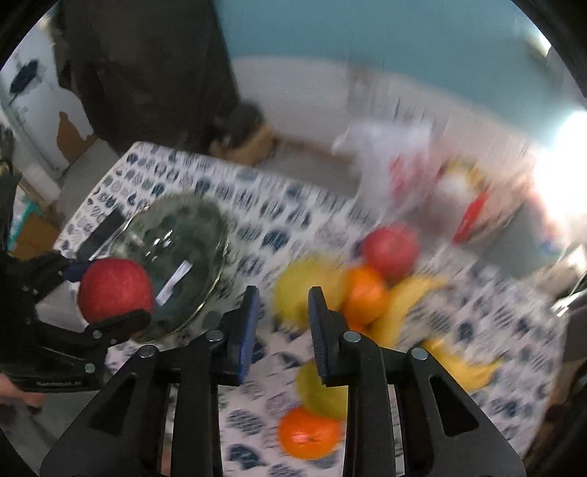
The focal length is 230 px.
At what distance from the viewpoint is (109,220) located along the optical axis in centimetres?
40.4

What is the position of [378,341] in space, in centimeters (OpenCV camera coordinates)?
(10.3, 11.3, 21.3)

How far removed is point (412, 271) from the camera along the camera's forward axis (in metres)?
0.237

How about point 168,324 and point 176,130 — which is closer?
point 168,324

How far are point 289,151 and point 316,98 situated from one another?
289 mm

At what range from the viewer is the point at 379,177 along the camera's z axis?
61.0 cm

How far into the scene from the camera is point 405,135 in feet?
1.793

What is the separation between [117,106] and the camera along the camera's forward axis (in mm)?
491

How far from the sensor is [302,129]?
870 millimetres

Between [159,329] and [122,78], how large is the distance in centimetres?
69.4

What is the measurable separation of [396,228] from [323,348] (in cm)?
20.0

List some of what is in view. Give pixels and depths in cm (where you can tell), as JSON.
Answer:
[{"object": "yellow-green apple", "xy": [305, 290]}, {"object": "held red apple", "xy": [116, 290], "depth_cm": 12.8}]

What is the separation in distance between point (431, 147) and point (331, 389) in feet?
2.392

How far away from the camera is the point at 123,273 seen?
0.454 ft

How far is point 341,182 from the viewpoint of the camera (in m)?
0.830

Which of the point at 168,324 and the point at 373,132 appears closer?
the point at 168,324

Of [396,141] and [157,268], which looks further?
[396,141]

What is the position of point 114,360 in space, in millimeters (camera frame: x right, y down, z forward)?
(-259, 188, 235)
